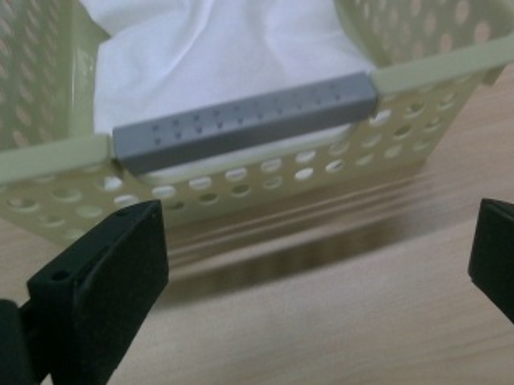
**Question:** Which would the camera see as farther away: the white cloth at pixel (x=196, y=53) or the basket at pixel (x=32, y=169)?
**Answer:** The white cloth.

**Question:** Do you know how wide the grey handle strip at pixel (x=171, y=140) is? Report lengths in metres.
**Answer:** 0.014 m.

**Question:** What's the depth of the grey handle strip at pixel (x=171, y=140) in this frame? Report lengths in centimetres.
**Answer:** 9.9 cm.

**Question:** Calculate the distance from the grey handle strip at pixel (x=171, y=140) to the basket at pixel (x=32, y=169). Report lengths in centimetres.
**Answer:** 3.8 cm.

